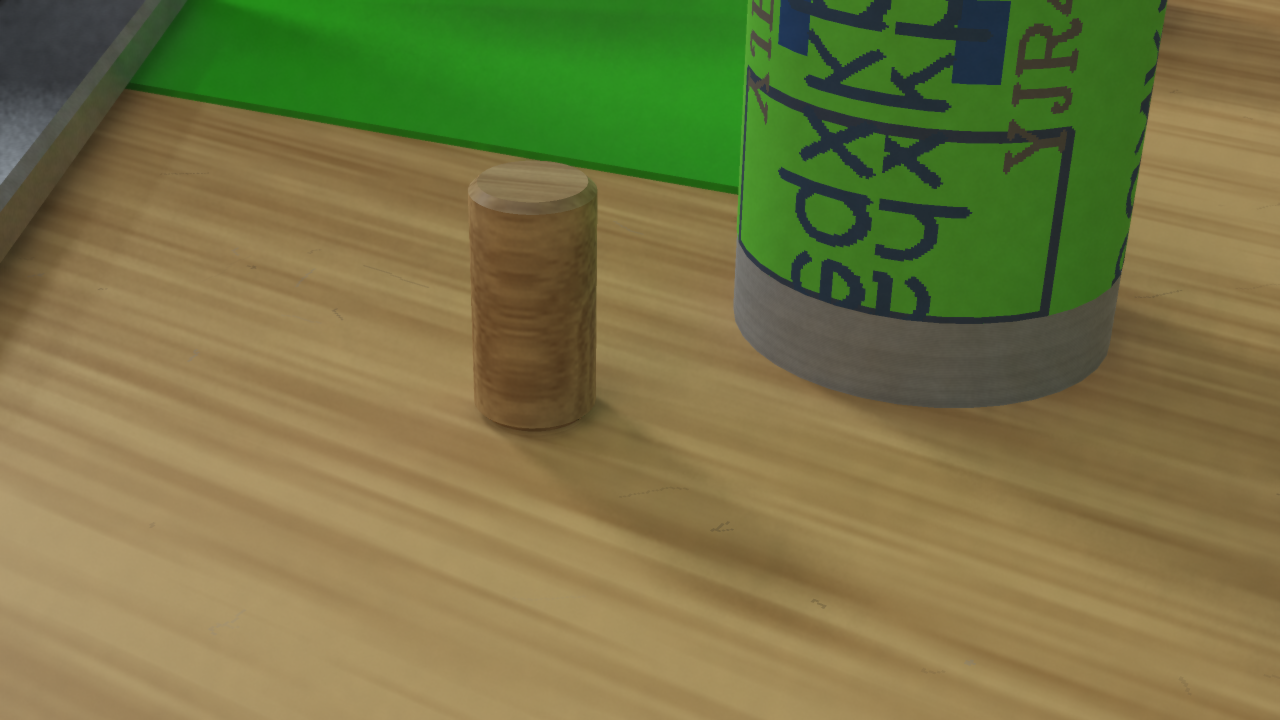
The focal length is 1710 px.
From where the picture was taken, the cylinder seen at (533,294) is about 250 mm away.
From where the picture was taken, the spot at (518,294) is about 251 mm away.
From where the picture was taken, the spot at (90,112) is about 361 mm away.
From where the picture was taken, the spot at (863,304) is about 267 mm away.
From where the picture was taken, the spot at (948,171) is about 253 mm away.
